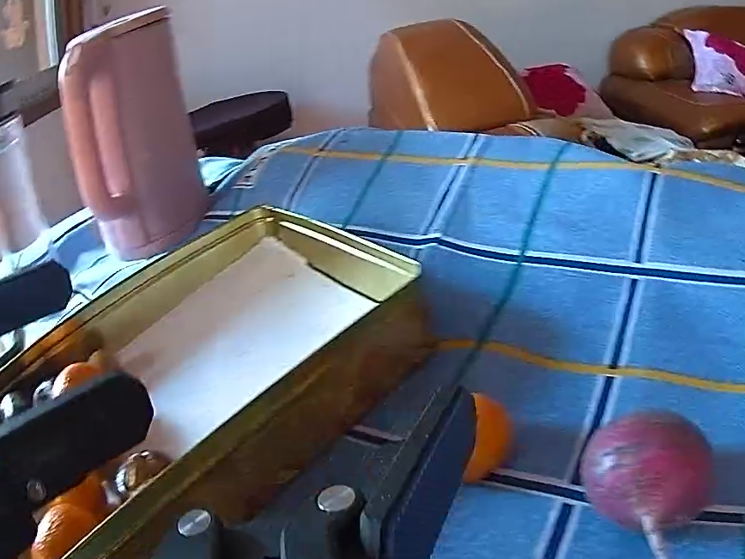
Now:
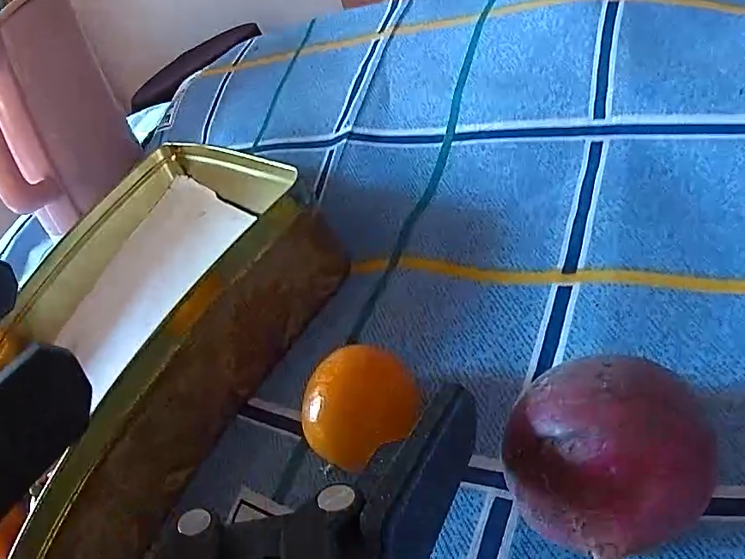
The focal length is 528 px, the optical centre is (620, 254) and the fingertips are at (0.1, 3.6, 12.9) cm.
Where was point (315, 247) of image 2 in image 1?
[420, 327]
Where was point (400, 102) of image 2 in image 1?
[481, 223]
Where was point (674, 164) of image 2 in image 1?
[688, 301]
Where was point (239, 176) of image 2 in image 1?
[347, 256]
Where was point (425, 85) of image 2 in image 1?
[502, 213]
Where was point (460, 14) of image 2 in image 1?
[532, 160]
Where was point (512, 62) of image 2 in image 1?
[574, 209]
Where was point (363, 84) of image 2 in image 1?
[448, 201]
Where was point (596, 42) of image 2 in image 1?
[640, 205]
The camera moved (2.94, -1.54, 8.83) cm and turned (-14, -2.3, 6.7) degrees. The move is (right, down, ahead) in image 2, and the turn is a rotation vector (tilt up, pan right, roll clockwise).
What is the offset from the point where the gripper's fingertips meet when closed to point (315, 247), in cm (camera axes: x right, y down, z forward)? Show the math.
In image 1: (420, 327)
Lens distortion: too large to triangulate
Depth by eye ~ 19.0 cm
Right of the camera ~ -12.5 cm
Down from the camera ~ -0.3 cm
From the fingertips = (right, down, depth) - fingertips = (-12.5, -0.3, 19.0) - (0.1, 3.6, 12.9) = (-12.6, -3.9, 6.1) cm
Would the fingertips close on that exact spot? no
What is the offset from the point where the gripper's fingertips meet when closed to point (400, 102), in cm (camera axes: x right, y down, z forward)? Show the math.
In image 1: (481, 223)
Lens distortion: too large to triangulate
Depth by eye ~ 26.1 cm
Right of the camera ~ -12.0 cm
Down from the camera ~ -8.3 cm
From the fingertips = (right, down, depth) - fingertips = (-12.0, -8.3, 26.1) - (0.1, 3.6, 12.9) = (-12.1, -11.9, 13.2) cm
Would the fingertips close on that exact spot? no
